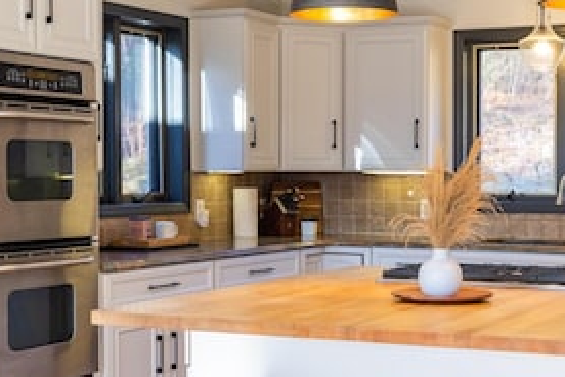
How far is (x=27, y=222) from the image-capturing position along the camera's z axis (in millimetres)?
4170

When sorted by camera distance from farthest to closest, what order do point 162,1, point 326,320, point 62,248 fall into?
point 162,1
point 62,248
point 326,320

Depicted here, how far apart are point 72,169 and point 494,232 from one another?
2798 mm

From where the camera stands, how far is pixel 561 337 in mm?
2634

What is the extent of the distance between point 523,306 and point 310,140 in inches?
126

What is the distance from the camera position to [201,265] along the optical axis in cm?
511

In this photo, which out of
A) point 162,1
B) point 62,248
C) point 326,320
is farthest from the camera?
point 162,1

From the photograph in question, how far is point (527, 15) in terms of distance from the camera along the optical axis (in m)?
6.16

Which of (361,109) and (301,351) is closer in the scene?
(301,351)

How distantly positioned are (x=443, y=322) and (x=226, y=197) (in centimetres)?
356

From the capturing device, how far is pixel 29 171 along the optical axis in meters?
4.19

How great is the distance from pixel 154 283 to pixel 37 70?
1.10 meters

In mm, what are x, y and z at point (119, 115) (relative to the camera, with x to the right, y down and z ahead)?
(-789, -354, 5619)

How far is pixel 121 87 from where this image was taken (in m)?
5.67

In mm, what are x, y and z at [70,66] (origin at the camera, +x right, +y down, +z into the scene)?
(-793, -458, 4353)

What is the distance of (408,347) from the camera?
3.15 meters

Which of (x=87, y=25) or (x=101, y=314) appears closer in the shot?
(x=101, y=314)

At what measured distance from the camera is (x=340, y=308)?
3.21 m

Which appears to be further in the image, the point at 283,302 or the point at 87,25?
the point at 87,25

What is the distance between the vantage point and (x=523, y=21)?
6.18 m

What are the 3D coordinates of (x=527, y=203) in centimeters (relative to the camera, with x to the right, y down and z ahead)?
(136, 9, 623)

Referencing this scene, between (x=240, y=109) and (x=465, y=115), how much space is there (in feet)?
4.33

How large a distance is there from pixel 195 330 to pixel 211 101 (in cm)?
306
